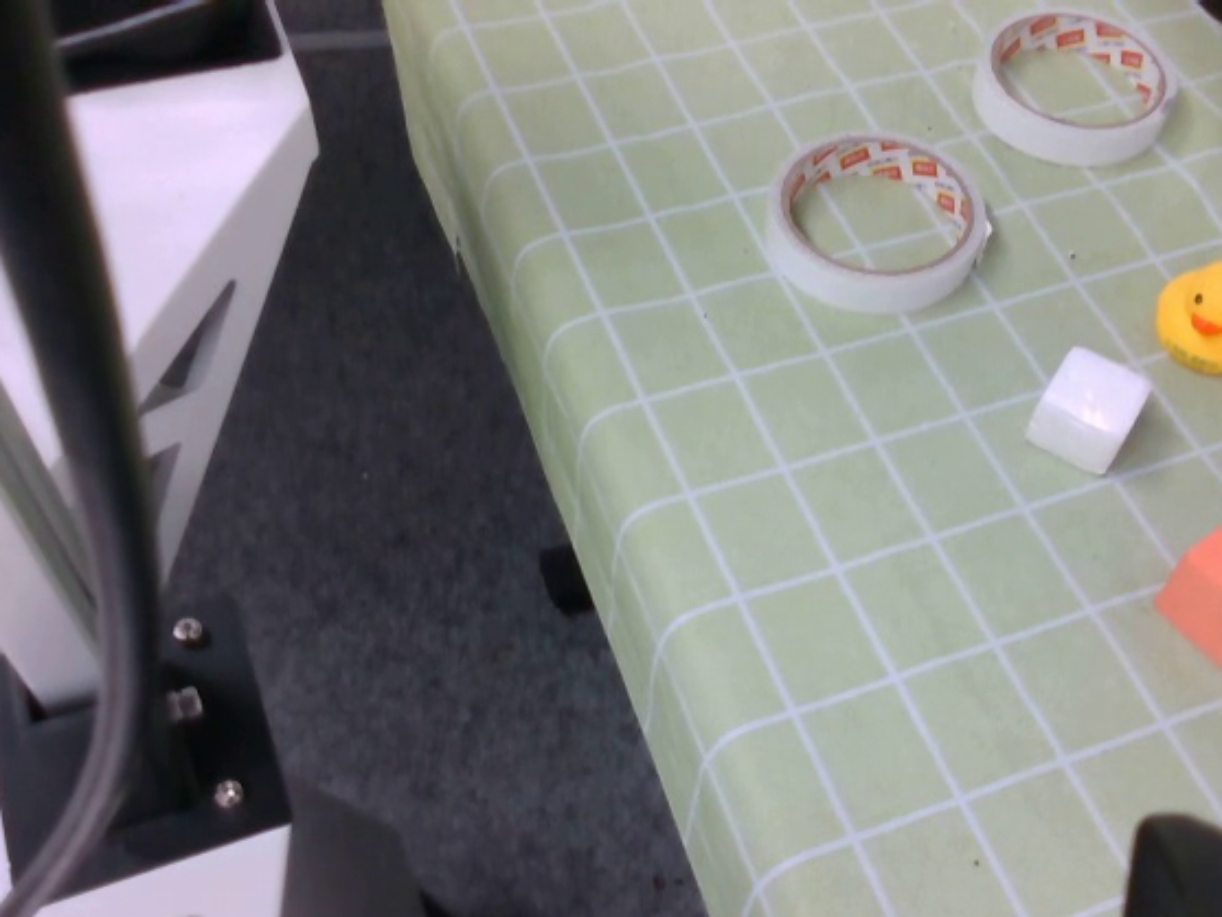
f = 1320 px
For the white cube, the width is three centimetres.
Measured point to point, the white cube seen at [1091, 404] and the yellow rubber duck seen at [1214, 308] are seven centimetres apart.
